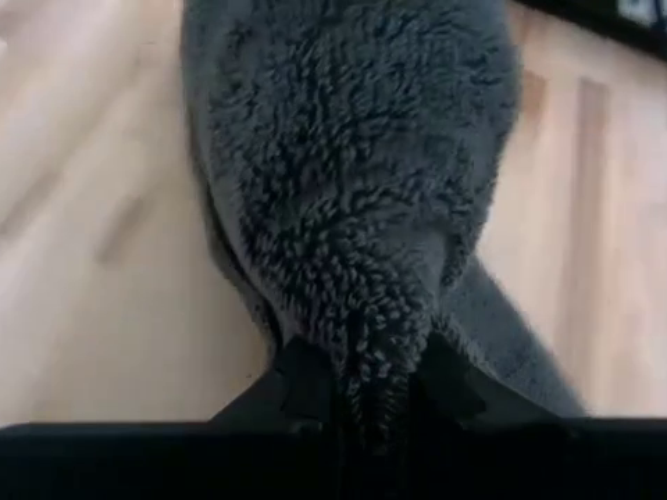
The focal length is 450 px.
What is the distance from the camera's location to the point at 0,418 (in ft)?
0.52

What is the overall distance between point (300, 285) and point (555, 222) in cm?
21.5

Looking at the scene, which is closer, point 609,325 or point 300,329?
point 300,329

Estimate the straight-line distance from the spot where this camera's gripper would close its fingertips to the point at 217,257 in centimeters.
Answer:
11.3

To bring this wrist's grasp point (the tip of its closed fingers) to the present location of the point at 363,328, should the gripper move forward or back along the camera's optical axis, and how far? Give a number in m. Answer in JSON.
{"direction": "back", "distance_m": 0.029}

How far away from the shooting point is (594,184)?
27.4cm

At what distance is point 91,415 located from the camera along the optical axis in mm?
167

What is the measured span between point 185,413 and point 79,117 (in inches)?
6.04

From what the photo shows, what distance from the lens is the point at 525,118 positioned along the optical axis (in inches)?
11.21

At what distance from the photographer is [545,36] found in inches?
12.69

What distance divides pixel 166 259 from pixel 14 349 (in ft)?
0.22

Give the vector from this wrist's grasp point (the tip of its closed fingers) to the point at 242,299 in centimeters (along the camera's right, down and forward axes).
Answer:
(-4.7, 0.3, 8.9)

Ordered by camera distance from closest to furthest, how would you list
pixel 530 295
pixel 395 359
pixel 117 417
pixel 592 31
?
pixel 395 359, pixel 117 417, pixel 530 295, pixel 592 31

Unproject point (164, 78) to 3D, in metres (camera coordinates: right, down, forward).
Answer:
(-0.091, -0.093, 0.240)

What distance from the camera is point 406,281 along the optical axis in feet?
0.28

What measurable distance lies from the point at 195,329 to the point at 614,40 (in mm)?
358

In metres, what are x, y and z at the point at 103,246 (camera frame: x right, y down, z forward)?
(-0.102, -0.002, 0.195)

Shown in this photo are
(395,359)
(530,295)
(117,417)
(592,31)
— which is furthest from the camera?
(592,31)

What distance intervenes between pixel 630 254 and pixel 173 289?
24.5 cm

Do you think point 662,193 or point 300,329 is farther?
point 662,193

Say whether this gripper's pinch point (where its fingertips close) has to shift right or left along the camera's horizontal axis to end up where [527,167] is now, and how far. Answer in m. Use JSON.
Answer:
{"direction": "right", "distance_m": 0.107}

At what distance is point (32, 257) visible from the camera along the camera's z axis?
186 millimetres

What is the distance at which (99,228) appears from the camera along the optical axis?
0.20 meters

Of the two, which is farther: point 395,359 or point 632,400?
point 632,400

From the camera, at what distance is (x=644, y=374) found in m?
0.23

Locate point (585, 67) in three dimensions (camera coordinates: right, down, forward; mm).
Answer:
(176, -128, 319)

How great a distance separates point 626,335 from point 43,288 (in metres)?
0.28
